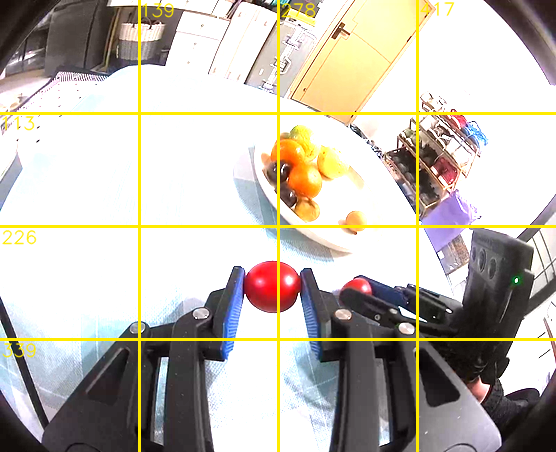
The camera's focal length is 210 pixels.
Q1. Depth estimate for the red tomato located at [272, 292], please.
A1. approx. 0.11 m

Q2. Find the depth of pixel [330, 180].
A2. approx. 0.34 m

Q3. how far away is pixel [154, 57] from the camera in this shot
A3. approx. 1.18 m

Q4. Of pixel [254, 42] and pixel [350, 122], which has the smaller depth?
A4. pixel [254, 42]

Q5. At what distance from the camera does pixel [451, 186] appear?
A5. approx. 1.32 m

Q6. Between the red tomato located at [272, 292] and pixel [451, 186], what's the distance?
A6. approx. 1.96 m

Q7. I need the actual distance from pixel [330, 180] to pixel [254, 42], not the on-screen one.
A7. approx. 1.57 m

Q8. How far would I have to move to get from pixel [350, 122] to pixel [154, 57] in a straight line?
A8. approx. 2.62 m

